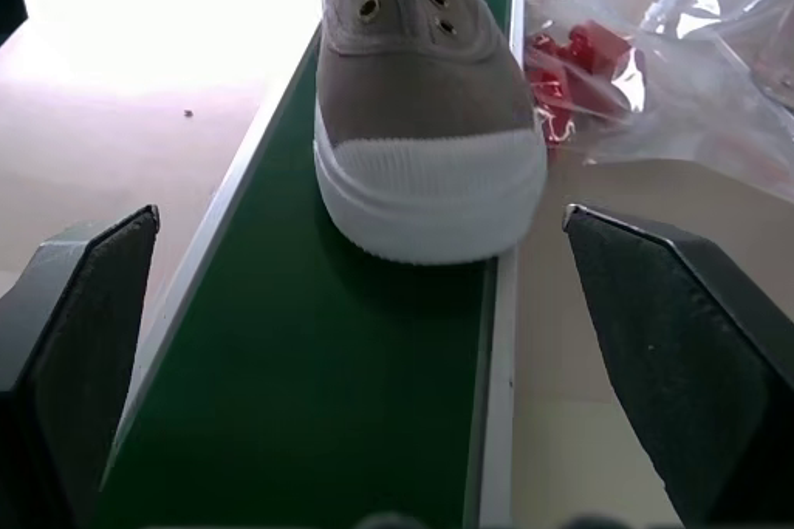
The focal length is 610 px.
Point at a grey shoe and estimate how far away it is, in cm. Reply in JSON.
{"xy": [429, 147], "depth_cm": 15.8}
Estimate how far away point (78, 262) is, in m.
0.07
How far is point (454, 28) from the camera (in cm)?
18.0
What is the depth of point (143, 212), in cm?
10.0
